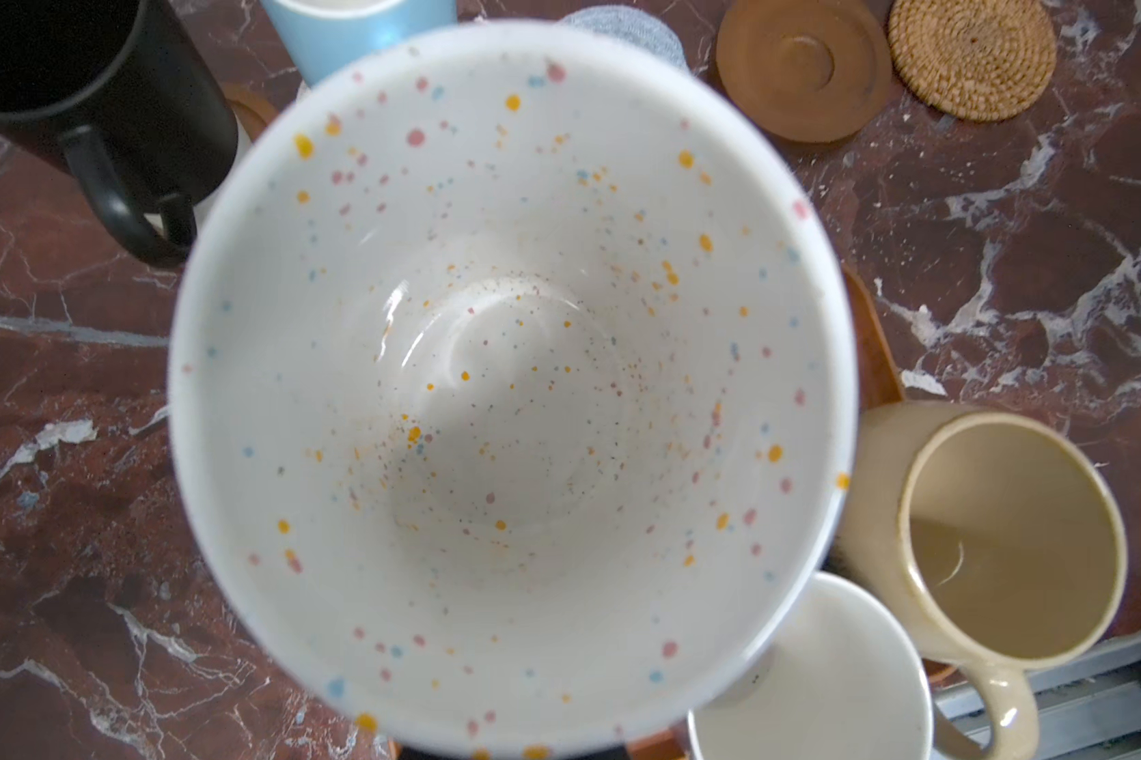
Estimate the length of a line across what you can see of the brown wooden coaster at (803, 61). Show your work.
Physical span ~ 10.9 cm
Edges: (718, 71), (891, 71)
Span in pixels = 891 - 718 = 173 px
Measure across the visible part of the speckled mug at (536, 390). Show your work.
Physical span ~ 8.9 cm
Edges: (171, 406), (855, 377)
Span in pixels = sqrt((855 - 171)**2 + (406 - 377)**2) = 685 px
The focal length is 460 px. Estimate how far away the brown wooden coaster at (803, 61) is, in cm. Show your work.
Depth = focal length * physical span / span in pixels = 460 * 10.9 / 173 = 29.0 cm
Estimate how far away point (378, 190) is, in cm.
7.3
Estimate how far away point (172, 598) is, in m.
0.245
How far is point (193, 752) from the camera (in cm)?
23.6
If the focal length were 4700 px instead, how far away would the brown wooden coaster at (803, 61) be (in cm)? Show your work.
Depth = focal length * physical span / span in pixels = 4700 * 10.9 / 173 = 296.1 cm
